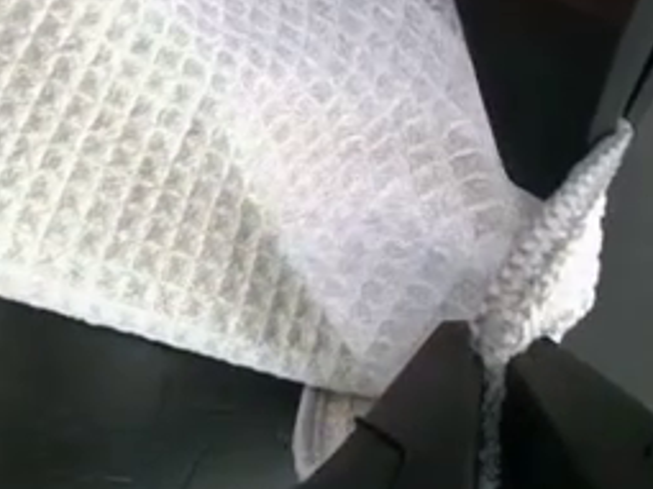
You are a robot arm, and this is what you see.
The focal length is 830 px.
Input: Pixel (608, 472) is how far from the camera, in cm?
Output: 6 cm
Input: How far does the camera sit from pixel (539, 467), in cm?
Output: 8 cm
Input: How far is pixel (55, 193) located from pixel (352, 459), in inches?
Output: 6 in
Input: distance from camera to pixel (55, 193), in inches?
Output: 8 in
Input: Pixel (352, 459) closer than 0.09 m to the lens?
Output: yes
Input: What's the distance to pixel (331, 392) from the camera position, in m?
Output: 0.21 m
